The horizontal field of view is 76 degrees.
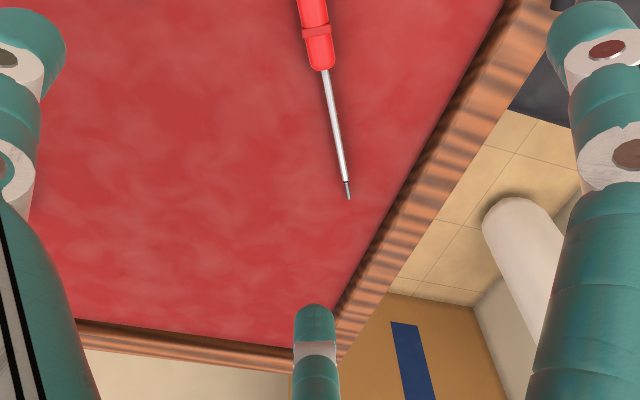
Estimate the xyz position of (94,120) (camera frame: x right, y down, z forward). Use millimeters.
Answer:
(-215, -76, 395)

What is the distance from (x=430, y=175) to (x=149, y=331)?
18.41 inches

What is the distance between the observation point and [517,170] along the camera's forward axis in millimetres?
1374

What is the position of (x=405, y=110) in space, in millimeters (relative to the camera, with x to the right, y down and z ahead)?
(83, -87, 400)

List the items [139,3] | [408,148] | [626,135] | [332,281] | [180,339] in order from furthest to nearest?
[180,339], [332,281], [408,148], [139,3], [626,135]

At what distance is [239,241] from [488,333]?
1529mm

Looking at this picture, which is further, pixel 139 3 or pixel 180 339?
pixel 180 339

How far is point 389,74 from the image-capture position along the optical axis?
1.233ft

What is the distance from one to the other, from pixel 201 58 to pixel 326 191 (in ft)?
0.614

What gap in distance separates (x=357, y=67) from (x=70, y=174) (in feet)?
1.035

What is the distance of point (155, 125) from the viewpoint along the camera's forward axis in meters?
0.400

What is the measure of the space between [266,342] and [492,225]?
0.993 metres

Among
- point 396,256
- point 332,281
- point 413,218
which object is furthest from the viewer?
point 332,281

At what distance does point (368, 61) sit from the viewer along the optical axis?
0.368 metres

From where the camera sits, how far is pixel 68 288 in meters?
0.548

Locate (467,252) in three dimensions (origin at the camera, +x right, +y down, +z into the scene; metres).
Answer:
(0.578, 0.206, 1.620)

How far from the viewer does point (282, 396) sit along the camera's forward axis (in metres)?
1.821

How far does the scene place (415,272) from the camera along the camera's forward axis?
1.685m

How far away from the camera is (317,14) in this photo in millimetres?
320

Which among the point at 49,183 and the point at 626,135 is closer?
the point at 626,135

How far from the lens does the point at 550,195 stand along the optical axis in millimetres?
1448

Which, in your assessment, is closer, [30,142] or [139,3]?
[30,142]
